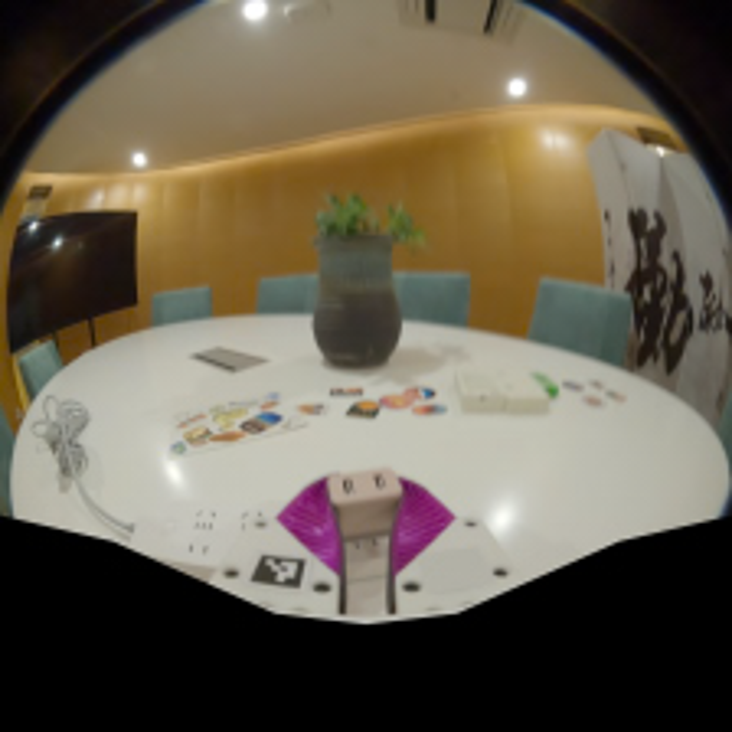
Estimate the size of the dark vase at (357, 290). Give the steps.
True size ≈ 26.0 cm
Edge pixels: (357, 236), (357, 364)
Size in pixels = 364 - 236 = 128 px
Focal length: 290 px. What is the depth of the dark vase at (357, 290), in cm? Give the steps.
Depth = focal length × true size / size in pixels = 290 × 26.0 / 128 = 58.9 cm
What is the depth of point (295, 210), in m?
2.843
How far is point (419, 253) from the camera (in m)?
2.558
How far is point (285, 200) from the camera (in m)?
2.814
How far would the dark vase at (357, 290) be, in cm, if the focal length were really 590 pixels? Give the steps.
Depth = focal length × true size / size in pixels = 590 × 26.0 / 128 = 119.8 cm
